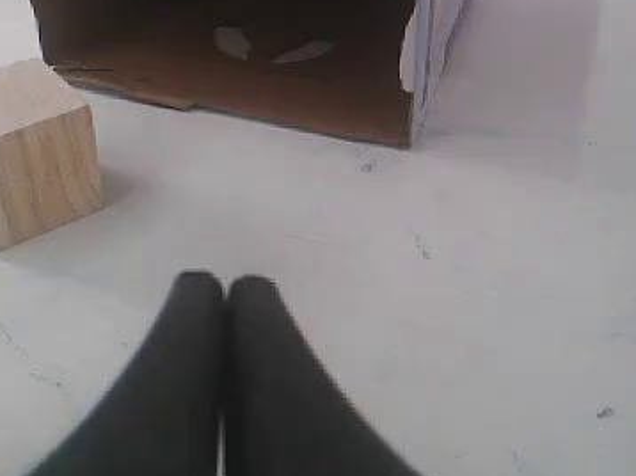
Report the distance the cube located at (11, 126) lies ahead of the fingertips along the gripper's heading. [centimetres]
26.0
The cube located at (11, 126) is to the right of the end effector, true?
nope
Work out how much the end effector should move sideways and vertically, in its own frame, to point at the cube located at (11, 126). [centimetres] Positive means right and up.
-9.1, -7.1
